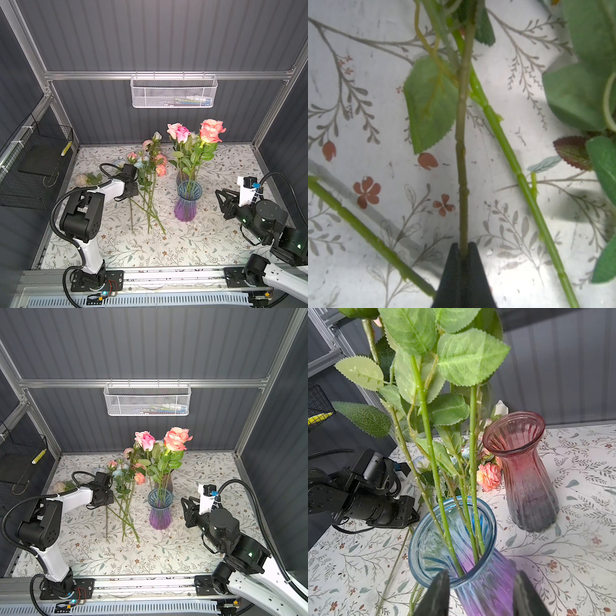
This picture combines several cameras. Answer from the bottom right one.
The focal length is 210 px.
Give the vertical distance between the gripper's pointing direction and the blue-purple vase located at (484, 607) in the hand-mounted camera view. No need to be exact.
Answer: Viewed through the wrist-mounted camera, the blue-purple vase located at (484, 607) is displaced vertically from the gripper's boresight by 17 cm down.
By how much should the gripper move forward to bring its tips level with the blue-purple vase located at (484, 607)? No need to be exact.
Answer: For the fingertips to be even with the blue-purple vase located at (484, 607), the arm must advance 9 cm.
